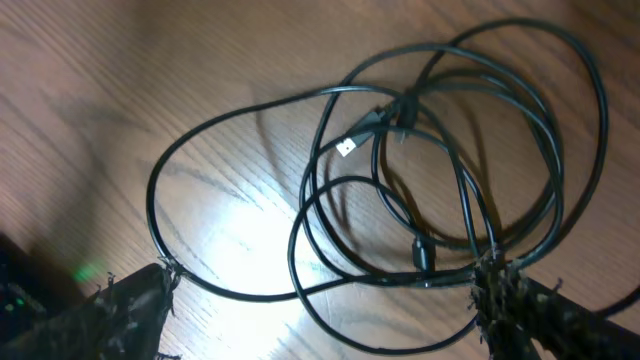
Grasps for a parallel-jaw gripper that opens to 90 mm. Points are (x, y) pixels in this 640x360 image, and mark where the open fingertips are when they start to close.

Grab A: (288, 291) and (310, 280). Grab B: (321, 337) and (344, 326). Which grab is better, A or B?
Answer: A

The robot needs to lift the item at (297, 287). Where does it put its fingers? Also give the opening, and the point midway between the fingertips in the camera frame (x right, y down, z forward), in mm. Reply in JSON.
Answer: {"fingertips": [[291, 302], [320, 290]], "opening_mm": 28, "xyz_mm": [-9, 98, 269]}

